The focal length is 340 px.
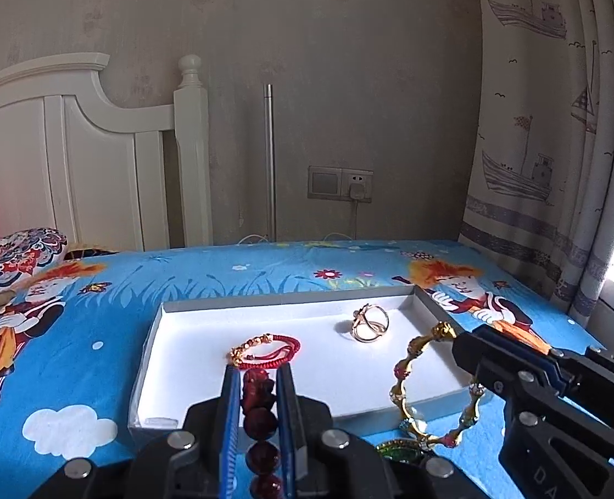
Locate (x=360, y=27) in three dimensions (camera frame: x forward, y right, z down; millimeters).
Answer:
(766, 164, -598)

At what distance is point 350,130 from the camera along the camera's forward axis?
858 mm

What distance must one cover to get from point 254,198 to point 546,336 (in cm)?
75.7

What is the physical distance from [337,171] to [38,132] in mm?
907

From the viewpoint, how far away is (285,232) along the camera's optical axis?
36.90 inches

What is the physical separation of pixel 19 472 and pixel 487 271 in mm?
672

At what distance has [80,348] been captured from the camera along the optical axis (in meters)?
0.280

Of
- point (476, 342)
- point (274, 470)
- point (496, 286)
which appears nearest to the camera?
point (274, 470)

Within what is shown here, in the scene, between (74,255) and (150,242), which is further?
(150,242)

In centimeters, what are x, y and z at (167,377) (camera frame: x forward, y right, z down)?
(25.2, -11.6, 10.7)

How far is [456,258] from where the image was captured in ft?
1.934

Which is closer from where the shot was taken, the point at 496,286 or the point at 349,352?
the point at 349,352

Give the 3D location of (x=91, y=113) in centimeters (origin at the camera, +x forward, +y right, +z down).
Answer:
(75.4, -57.8, -40.5)

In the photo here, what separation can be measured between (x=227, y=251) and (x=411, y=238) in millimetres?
605

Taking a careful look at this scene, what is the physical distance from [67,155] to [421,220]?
3.423ft

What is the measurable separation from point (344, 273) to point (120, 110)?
734 mm

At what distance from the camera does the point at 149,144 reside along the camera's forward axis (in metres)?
0.796

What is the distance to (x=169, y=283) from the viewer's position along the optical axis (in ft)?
1.410

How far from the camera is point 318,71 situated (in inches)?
31.66

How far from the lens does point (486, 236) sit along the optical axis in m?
0.642

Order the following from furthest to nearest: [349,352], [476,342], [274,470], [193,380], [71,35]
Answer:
[71,35]
[349,352]
[193,380]
[476,342]
[274,470]

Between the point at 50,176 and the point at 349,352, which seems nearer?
the point at 349,352

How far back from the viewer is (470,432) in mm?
218
